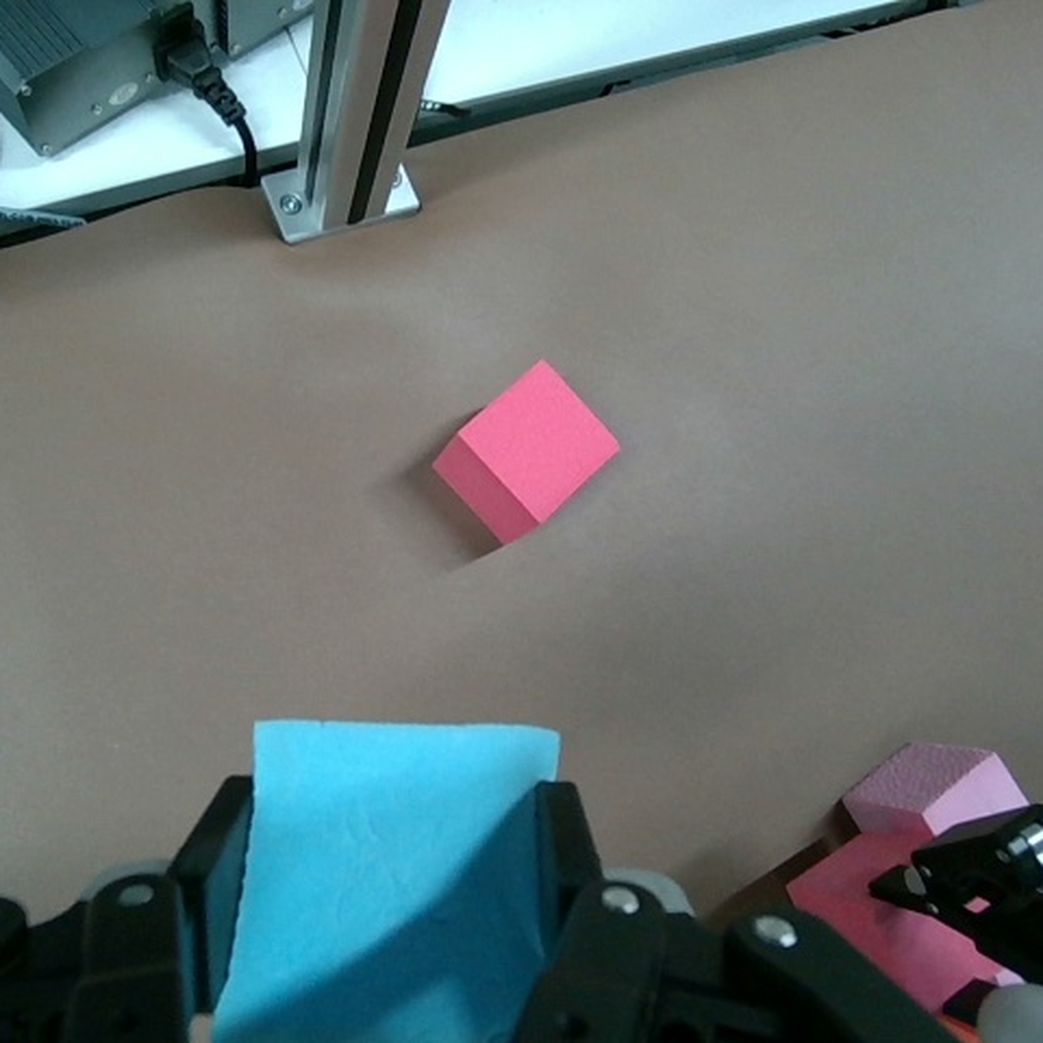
<question>What gripper opening do I need for the pink block seen at x=529, y=450? Roughly is fine.</question>
<answer>8 centimeters</answer>
<question>What's the range from the camera to the red block seen at x=920, y=954? Roughly is fine.</question>
<answer>38 centimeters</answer>
<question>In three-dimensional space, how far apart are the metal post seen at x=374, y=44 and the pink block seen at x=529, y=450? Roughly is fine.</question>
<answer>18 centimeters</answer>
<question>Find the depth of the metal post seen at x=374, y=44. Roughly is fine.</question>
<answer>33 centimeters</answer>
